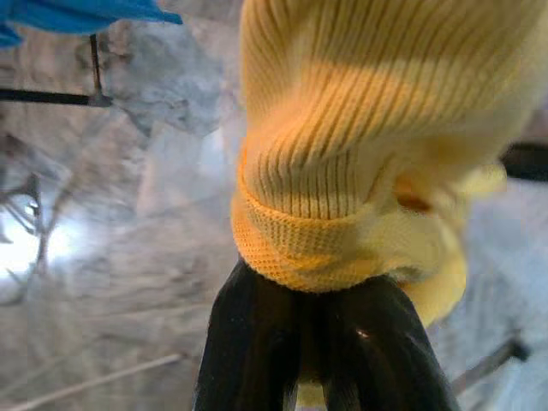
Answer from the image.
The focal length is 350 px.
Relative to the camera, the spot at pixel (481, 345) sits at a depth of 0.709 meters.
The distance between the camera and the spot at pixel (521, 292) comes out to 0.665 meters.
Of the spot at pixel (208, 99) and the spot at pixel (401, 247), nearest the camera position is the spot at pixel (401, 247).
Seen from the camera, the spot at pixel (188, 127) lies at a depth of 0.965 meters.
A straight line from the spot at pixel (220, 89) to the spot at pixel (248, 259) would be 0.913 meters long.
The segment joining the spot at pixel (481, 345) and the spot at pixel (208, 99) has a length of 0.864 meters.
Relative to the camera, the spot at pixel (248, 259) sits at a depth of 0.064 meters.
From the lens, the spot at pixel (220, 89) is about 0.908 meters away.
